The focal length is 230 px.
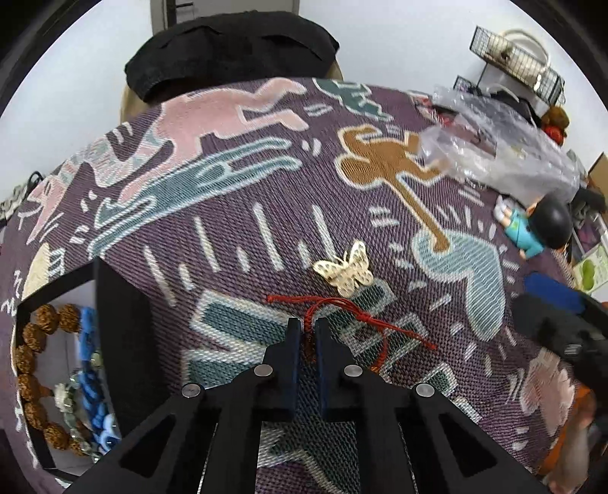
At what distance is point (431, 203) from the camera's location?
20.3 cm

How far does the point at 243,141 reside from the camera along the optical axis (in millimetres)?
225

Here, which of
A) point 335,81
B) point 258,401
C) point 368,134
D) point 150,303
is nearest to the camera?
point 258,401

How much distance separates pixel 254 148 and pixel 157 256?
0.145 meters

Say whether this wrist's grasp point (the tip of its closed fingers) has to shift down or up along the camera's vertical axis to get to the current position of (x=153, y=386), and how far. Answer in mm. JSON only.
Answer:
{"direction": "down", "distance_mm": 31}

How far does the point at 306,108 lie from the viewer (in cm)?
27.0

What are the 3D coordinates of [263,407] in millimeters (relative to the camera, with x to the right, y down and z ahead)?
(-14, 47, 66)

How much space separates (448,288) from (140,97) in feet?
1.840

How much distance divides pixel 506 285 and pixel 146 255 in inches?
12.64

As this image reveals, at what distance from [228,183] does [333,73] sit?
16.87 inches

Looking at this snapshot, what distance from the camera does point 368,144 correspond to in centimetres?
23.8

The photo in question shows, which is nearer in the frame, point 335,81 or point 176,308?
point 176,308

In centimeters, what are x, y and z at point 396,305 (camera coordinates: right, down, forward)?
(6.2, 2.8, 15.0)

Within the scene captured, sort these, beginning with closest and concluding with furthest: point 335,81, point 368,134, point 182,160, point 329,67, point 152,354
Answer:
point 152,354 → point 182,160 → point 368,134 → point 335,81 → point 329,67

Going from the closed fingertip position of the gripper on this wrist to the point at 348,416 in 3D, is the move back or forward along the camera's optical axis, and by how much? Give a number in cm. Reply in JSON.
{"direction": "back", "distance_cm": 6.4}

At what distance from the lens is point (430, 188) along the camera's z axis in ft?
0.704

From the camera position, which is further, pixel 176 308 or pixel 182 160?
pixel 182 160

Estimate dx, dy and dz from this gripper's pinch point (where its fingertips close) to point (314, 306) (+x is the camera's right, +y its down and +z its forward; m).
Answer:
(0.006, -0.009, 0.013)

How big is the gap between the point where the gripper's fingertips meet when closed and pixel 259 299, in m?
0.035

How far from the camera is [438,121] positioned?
31.1 centimetres

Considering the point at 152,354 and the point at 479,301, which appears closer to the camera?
the point at 152,354

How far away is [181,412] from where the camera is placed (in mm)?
54

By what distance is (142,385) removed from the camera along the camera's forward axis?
3.26 inches

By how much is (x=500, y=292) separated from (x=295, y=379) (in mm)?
204

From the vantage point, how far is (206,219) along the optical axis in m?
0.169

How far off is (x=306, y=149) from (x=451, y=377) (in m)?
0.241

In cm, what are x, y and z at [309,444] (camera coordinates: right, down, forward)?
(0.2, 10.2, 10.4)
